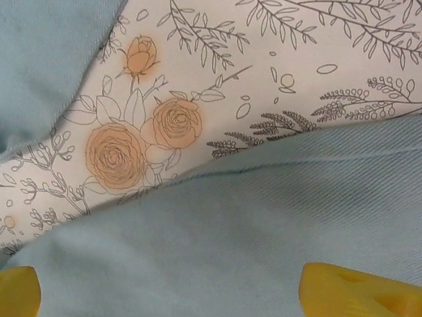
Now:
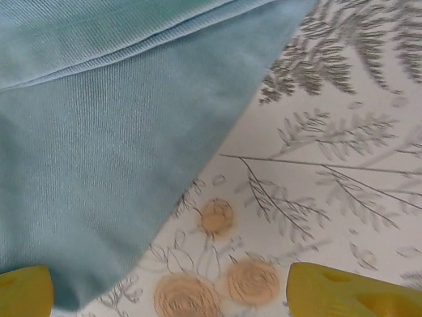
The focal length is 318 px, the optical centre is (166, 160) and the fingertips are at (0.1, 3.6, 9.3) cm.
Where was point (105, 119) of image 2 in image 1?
out of view
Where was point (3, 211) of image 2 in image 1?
out of view
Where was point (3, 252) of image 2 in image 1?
out of view
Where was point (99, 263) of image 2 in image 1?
[31, 119]
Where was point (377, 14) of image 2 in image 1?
out of view
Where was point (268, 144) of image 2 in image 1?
out of view
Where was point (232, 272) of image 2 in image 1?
[157, 114]
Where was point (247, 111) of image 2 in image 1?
out of view
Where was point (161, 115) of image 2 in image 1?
out of view
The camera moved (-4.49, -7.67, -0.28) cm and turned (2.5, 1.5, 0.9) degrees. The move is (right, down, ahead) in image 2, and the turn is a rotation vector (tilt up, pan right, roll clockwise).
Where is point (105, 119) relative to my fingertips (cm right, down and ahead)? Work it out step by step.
Same point in image 1: out of view, so can't triangulate
Depth ≈ 17.9 cm
Right of the camera = (x − centre x) × depth / focal length = (105 − 166) × 17.9 / 318 = -3.4 cm
Down from the camera = (y − centre y) × depth / focal length = (119 − 160) × 17.9 / 318 = -2.3 cm
From the fingertips = (right, down, depth) − fingertips = (-3.4, -2.3, 17.9) − (0.1, 3.6, 9.3) = (-3.5, -5.9, 8.6) cm
Between the fingers? no
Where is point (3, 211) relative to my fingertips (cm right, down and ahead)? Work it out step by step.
Same point in image 1: out of view, so can't triangulate
Depth ≈ 18.5 cm
Right of the camera = (x − centre x) × depth / focal length = (3 − 166) × 18.5 / 318 = -9.5 cm
Down from the camera = (y − centre y) × depth / focal length = (211 − 160) × 18.5 / 318 = 3.0 cm
From the fingertips = (right, down, depth) − fingertips = (-9.5, 3.0, 18.5) − (0.1, 3.6, 9.3) = (-9.6, -0.6, 9.2) cm
Between the fingers? no
